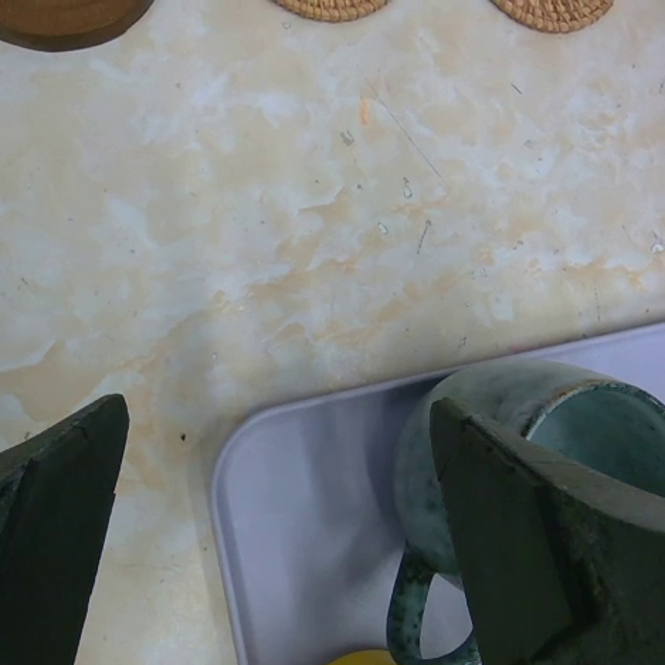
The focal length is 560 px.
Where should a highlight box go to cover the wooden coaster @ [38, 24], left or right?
left
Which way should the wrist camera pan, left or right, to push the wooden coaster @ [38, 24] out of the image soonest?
right
